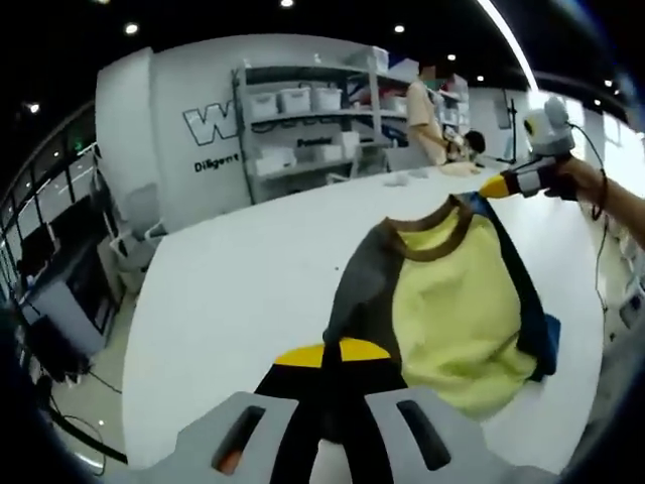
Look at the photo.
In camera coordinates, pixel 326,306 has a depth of 34.6 centimeters.
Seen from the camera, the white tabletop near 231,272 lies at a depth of 45.7 centimeters.
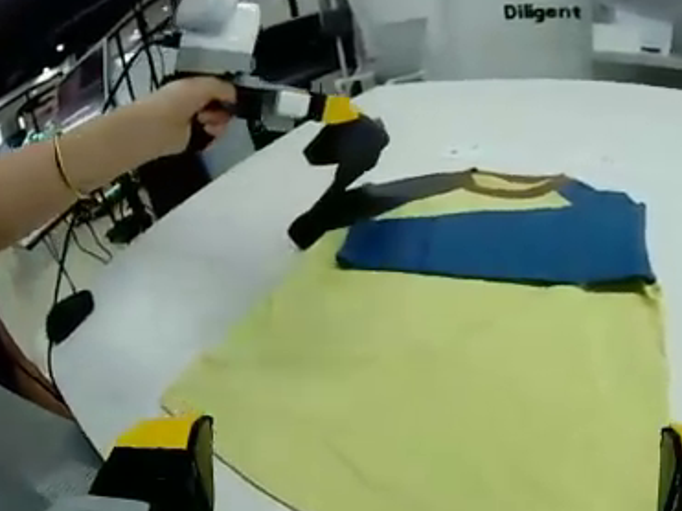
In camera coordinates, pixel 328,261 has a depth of 40.5 centimeters.
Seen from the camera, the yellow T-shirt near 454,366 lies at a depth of 25.4 centimeters.
